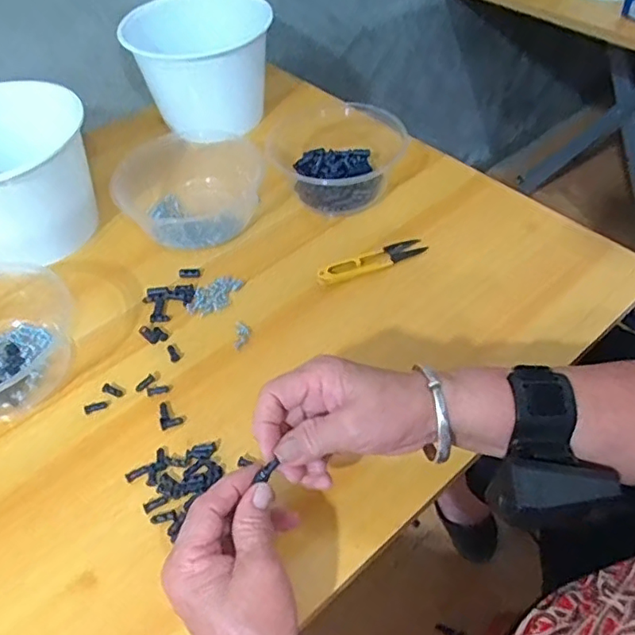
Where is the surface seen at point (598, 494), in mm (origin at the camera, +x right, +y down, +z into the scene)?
(153, 96, 312)

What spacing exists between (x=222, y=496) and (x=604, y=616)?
0.643 ft

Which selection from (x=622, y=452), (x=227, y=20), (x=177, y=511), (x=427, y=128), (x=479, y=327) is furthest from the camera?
(x=427, y=128)

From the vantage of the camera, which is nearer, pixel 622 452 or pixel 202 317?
pixel 622 452

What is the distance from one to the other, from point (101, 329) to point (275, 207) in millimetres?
197

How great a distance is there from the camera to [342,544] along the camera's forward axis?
14.27 inches

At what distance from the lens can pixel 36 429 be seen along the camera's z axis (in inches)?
16.56

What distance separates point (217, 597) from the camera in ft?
0.942

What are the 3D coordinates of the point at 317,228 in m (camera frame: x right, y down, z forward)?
(0.000, -0.083, 0.536)

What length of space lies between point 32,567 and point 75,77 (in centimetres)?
49.9

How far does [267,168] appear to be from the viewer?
0.561 m

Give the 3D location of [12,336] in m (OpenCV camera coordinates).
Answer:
(-0.249, 0.016, 0.469)

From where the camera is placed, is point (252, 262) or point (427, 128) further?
point (427, 128)

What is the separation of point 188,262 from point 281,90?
1.001 ft

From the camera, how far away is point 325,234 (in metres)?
0.530

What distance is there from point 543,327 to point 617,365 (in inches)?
4.53

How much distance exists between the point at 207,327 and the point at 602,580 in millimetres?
324

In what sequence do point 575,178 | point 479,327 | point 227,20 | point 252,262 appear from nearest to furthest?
point 479,327 → point 252,262 → point 227,20 → point 575,178

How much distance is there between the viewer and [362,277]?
0.491 m

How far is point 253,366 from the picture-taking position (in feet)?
1.471

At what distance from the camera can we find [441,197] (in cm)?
54.5

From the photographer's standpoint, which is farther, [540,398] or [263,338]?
[263,338]

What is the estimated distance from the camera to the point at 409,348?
0.455 meters
